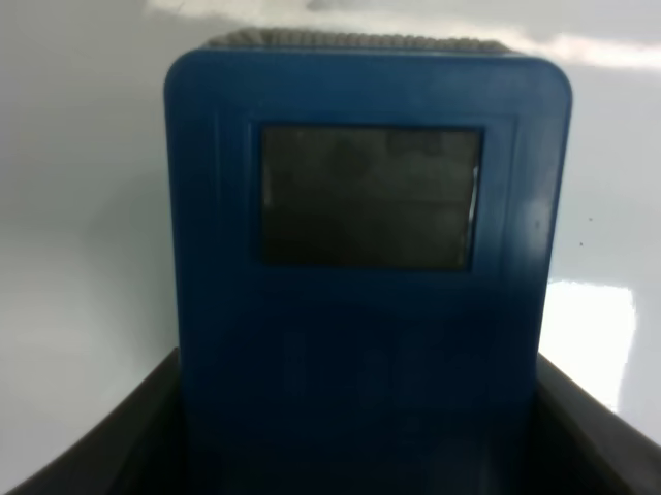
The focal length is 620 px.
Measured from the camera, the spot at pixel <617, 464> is 9.1 cm away.
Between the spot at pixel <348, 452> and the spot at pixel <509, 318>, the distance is 3.7 cm.
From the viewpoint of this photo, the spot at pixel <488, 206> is 10.0 cm away.
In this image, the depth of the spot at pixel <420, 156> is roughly 9.8 cm.
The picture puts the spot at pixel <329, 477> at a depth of 11.1 cm.
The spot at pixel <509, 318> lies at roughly 10.4 cm from the camera.
